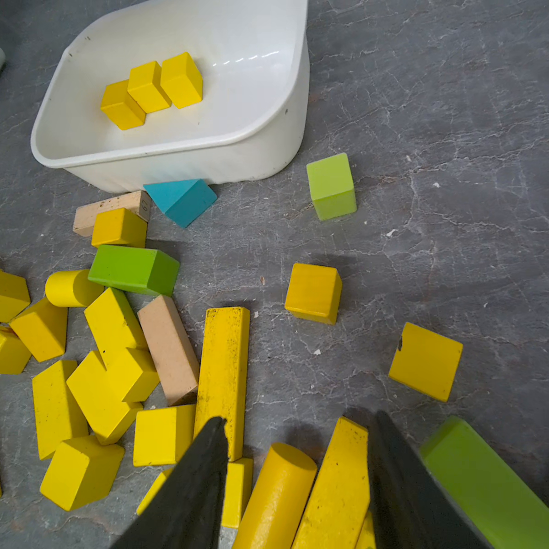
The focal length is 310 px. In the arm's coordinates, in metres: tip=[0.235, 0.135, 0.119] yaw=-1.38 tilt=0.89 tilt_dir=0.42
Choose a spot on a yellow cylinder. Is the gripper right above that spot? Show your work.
Yellow cylinder: pixel (279, 490)
Where the gripper would land: (339, 424)
Offset right in the image ≈ -0.033 m
Offset up in the image ≈ -0.030 m
Image right, in the arm's axes = (cos(yaw), sin(yaw)) = (cos(-1.38), sin(-1.38)) = (0.190, -0.982)
Image up, in the arm's axes = (-sin(yaw), cos(yaw)) = (0.982, 0.190)
Move = offset right × image right + offset up × image up = -0.033 × (0.190, -0.982) + (-0.030) × (0.982, 0.190) = (-0.036, 0.027) m
New position = tip + move = (0.235, 0.135) + (-0.036, 0.027) = (0.199, 0.162) m
Length of the move = √((-0.036)² + 0.027²) = 0.045 m
Lined up (within 0.02 m)? 0.045 ≥ 0.02, so no
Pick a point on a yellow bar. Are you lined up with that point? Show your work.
Yellow bar: pixel (341, 479)
Where the gripper would land: (339, 424)
Offset right in the image ≈ 0.000 m
Offset up in the image ≈ -0.026 m
Image right, in the arm's axes = (cos(yaw), sin(yaw)) = (cos(-1.38), sin(-1.38)) = (0.190, -0.982)
Image up, in the arm's axes = (-sin(yaw), cos(yaw)) = (0.982, 0.190)
Move = offset right × image right + offset up × image up = 0.000 × (0.190, -0.982) + (-0.026) × (0.982, 0.190) = (-0.026, -0.005) m
New position = tip + move = (0.235, 0.135) + (-0.026, -0.005) = (0.209, 0.130) m
Length of the move = √((-0.026)² + (-0.005)²) = 0.026 m
Lined up (within 0.02 m)? 0.026 ≥ 0.02, so no
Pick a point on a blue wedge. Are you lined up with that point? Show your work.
Blue wedge: pixel (182, 199)
Where the gripper would land: (339, 424)
Offset right in the image ≈ -0.118 m
Offset up in the image ≈ 0.154 m
Image right, in the arm's axes = (cos(yaw), sin(yaw)) = (cos(-1.38), sin(-1.38)) = (0.190, -0.982)
Image up, in the arm's axes = (-sin(yaw), cos(yaw)) = (0.982, 0.190)
Move = offset right × image right + offset up × image up = -0.118 × (0.190, -0.982) + 0.154 × (0.982, 0.190) = (0.129, 0.145) m
New position = tip + move = (0.235, 0.135) + (0.129, 0.145) = (0.364, 0.280) m
Length of the move = √(0.129² + 0.145²) = 0.194 m
Lined up (within 0.02 m)? 0.194 ≥ 0.02, so no
